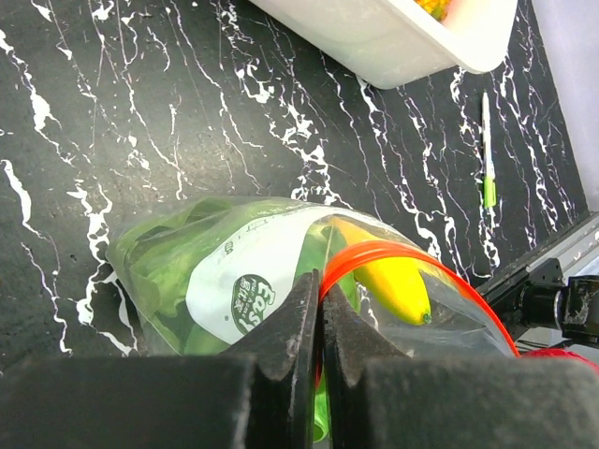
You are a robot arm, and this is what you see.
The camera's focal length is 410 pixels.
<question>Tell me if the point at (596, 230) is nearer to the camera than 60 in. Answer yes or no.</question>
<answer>Yes.</answer>
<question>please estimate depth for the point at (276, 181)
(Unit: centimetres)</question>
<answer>41.5 cm.</answer>
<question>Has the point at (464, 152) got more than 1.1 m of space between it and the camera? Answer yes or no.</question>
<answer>No.</answer>
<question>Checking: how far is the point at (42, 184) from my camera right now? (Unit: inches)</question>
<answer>12.8 in.</answer>
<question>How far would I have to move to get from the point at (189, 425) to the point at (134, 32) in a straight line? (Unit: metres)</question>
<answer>0.399 m.</answer>
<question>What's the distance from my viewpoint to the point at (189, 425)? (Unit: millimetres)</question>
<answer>36 mm.</answer>
